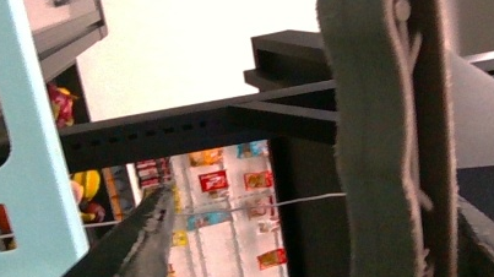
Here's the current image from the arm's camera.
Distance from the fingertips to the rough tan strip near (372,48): 5 cm.
